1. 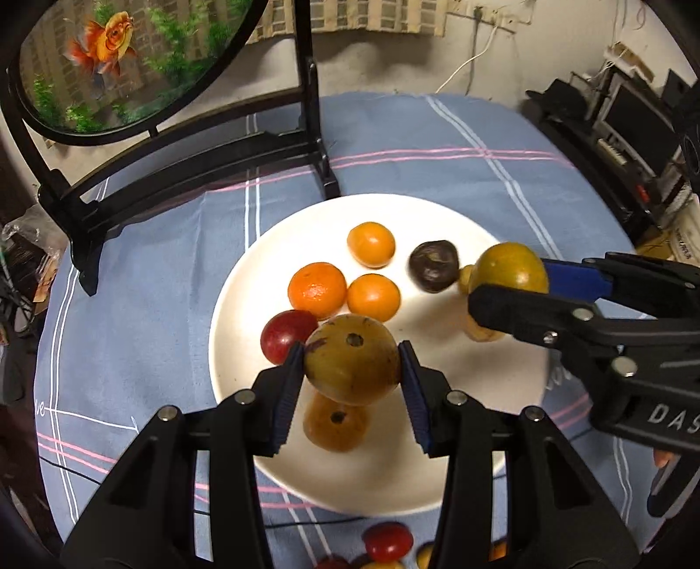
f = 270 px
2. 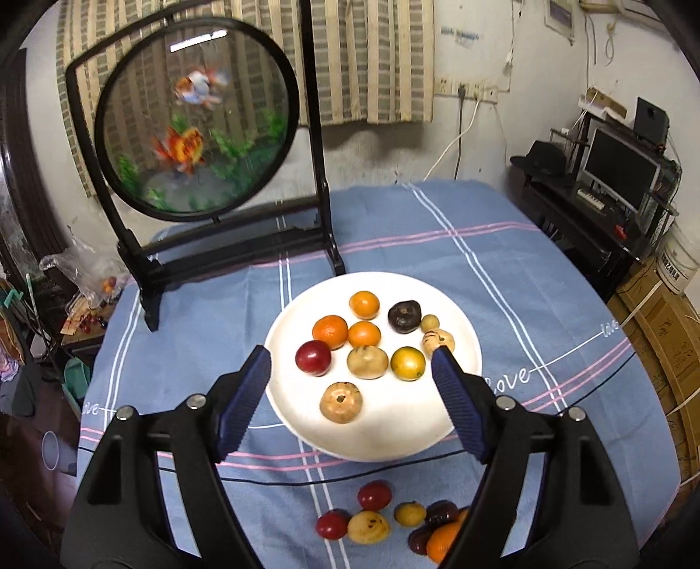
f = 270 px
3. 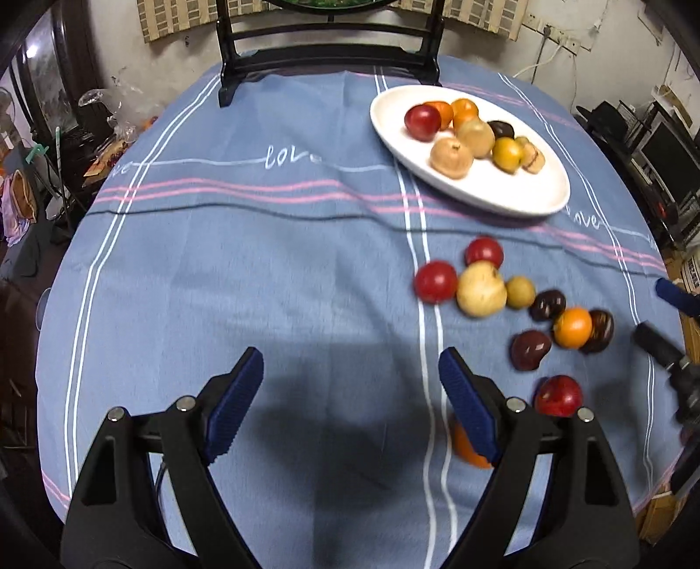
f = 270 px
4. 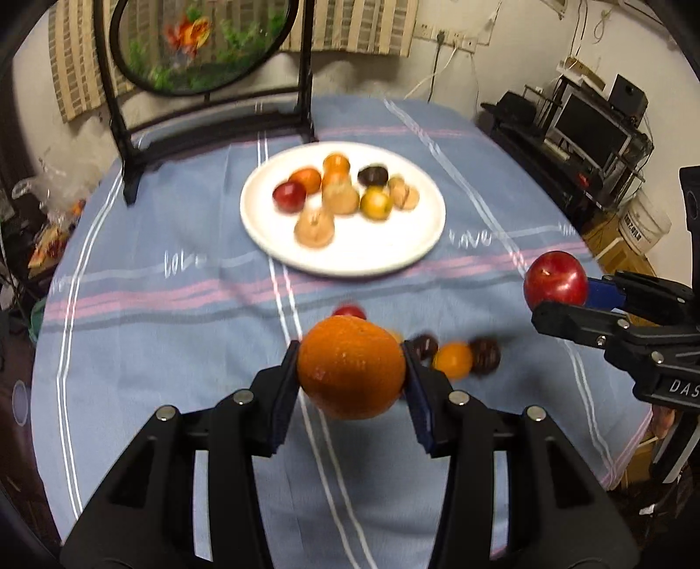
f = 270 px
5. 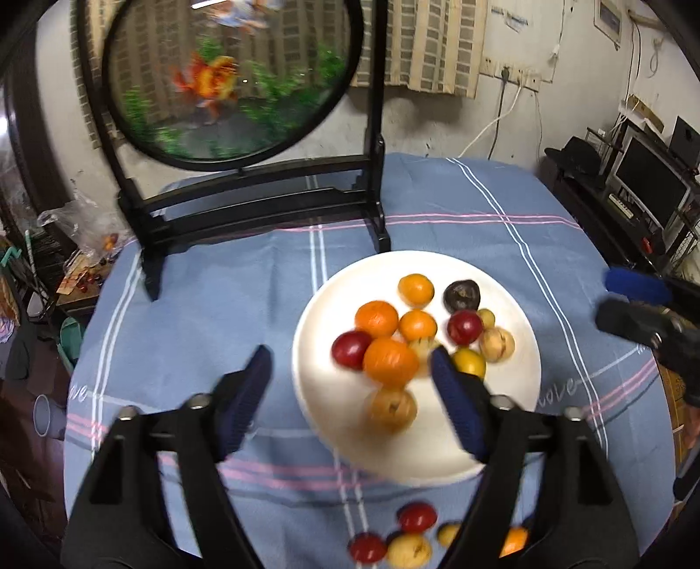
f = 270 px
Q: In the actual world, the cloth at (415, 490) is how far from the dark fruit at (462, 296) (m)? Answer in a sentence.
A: The vector from the cloth at (415, 490) to the dark fruit at (462, 296) has a length of 0.209 metres.
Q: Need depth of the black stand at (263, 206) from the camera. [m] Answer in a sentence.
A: The scene depth at the black stand at (263, 206) is 0.344 metres.
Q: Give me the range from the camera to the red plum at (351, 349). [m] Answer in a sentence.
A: Relative to the camera, the red plum at (351, 349) sits at a depth of 0.227 metres.
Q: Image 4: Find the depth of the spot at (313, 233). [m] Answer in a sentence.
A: From the lens, the spot at (313, 233) is about 0.274 metres away.
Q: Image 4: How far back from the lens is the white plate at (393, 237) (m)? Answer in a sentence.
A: Relative to the camera, the white plate at (393, 237) sits at a depth of 0.317 metres.
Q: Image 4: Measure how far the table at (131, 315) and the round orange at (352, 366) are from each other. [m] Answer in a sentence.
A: The direct distance between the table at (131, 315) and the round orange at (352, 366) works out to 0.272 metres.
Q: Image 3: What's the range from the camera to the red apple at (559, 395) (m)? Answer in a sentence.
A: Looking through the camera, the red apple at (559, 395) is about 0.134 metres away.
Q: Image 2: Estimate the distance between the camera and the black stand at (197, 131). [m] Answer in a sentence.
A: The camera is separated from the black stand at (197, 131) by 0.272 metres.
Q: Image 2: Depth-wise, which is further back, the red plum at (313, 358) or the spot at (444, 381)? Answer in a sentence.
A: Given the red plum at (313, 358) and the spot at (444, 381), the farther one from the lens is the red plum at (313, 358).
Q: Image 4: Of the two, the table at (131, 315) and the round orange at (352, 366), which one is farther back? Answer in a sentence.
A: Between the round orange at (352, 366) and the table at (131, 315), the one that lies farther from the camera is the table.
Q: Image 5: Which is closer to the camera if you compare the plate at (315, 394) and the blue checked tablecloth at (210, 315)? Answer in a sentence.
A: Between the plate at (315, 394) and the blue checked tablecloth at (210, 315), the one closer to the camera is the plate.
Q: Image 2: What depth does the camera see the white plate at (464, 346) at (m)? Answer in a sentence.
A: The camera sees the white plate at (464, 346) at a depth of 0.298 metres.
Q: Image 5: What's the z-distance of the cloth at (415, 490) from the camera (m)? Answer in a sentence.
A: Looking through the camera, the cloth at (415, 490) is about 0.178 metres away.
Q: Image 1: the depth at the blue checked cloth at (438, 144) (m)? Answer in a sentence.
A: The blue checked cloth at (438, 144) is at a depth of 0.313 metres.
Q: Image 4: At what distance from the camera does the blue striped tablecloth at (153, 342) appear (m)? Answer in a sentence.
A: The picture puts the blue striped tablecloth at (153, 342) at a depth of 0.211 metres.
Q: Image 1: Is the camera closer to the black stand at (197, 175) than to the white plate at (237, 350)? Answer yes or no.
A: No
